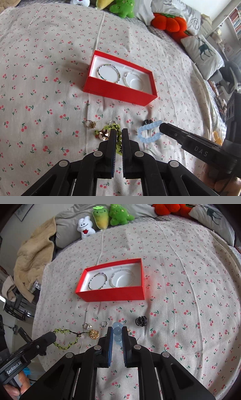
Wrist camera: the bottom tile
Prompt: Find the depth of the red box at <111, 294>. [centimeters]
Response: Looks like 21.8 centimeters.

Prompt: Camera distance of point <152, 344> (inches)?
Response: 6.6 inches from the camera.

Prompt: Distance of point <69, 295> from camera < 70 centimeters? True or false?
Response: true

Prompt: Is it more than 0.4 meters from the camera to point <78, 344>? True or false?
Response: false

